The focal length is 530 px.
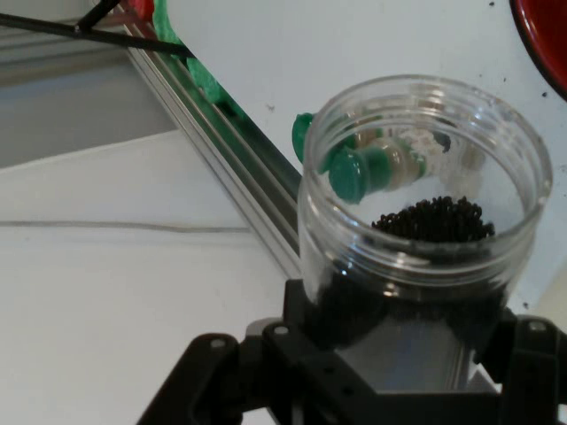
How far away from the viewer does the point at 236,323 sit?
66.7cm

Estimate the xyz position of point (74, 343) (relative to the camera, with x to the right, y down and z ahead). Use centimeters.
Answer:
(-24.1, 15.1, 62.3)

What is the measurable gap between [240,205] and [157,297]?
0.17 metres

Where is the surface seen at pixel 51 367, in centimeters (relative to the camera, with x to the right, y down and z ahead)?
(-25.6, 17.2, 59.7)

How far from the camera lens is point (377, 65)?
0.41 m

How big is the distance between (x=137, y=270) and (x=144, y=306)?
0.06m

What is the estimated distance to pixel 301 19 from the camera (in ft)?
1.59

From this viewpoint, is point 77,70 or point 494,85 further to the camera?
point 77,70

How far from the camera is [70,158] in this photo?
2.751 feet

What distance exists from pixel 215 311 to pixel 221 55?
317mm

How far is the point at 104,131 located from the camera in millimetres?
898

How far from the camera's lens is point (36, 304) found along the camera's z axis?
0.65 m

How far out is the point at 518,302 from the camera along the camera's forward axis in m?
0.36

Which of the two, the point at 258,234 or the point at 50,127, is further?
the point at 50,127

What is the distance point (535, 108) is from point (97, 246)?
0.58 metres

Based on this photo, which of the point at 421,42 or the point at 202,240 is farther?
the point at 202,240

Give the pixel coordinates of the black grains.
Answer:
[433, 220]

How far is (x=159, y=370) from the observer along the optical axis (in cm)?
61.1
